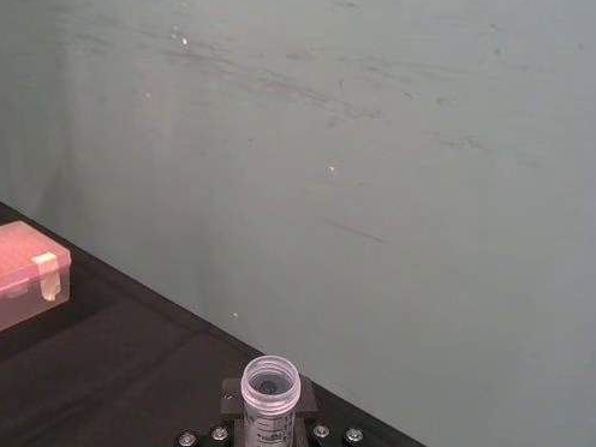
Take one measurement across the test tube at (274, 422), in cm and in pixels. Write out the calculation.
Actual span ≈ 1.5 cm
Endpoints: (244, 422), (293, 422)
Span in pixels = 293 - 244 = 49 px
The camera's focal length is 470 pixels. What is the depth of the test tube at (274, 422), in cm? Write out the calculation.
Depth = focal length · actual span / span in pixels = 470 · 1.5 / 49 = 14.4 cm
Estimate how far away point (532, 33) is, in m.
0.520
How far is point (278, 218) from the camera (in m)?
0.796
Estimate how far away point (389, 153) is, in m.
0.657
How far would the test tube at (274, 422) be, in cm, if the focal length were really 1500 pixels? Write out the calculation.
Depth = focal length · actual span / span in pixels = 1500 · 1.5 / 49 = 45.9 cm
